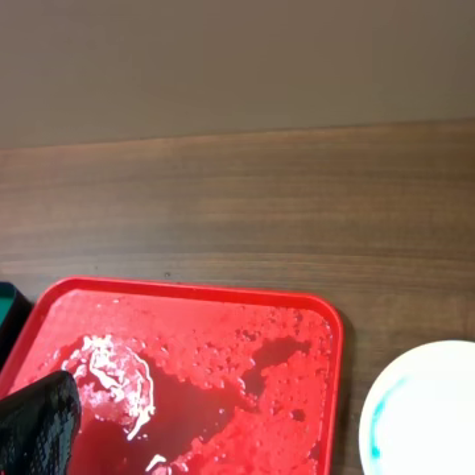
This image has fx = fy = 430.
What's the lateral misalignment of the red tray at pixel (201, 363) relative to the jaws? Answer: Left: 3.8 inches.
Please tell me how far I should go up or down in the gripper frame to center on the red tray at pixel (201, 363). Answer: Down: 10.4 inches.
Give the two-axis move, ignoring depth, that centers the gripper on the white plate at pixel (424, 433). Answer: Right: 5.2 inches, then down: 10.4 inches.
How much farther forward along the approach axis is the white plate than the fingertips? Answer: 8.6 inches.
